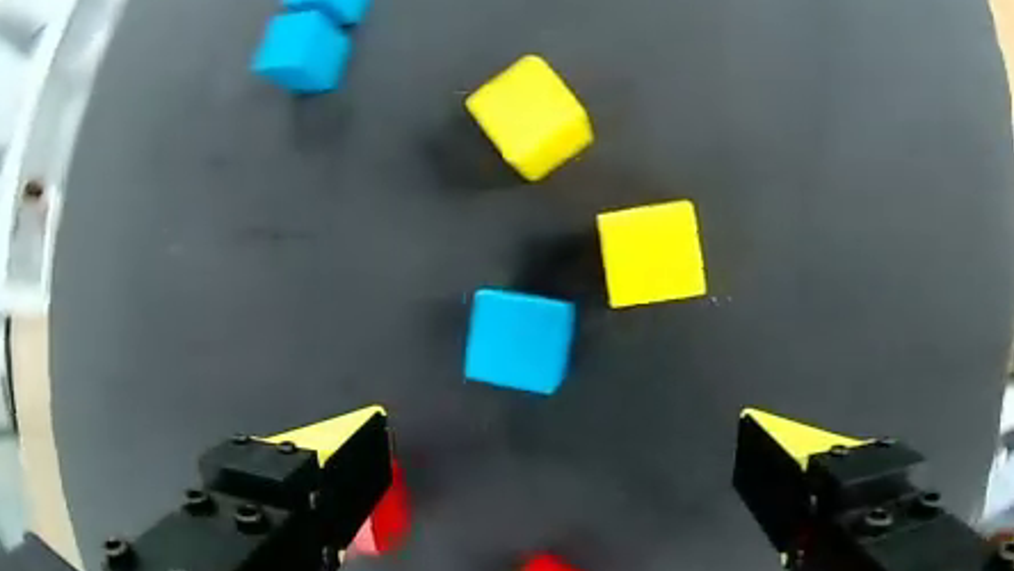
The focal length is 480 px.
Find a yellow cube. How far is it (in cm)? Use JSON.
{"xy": [526, 110], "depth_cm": 16.0}
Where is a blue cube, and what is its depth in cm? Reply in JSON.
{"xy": [521, 334], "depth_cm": 15.1}
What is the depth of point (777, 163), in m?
0.17
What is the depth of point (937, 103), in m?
0.17
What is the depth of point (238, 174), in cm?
21.3
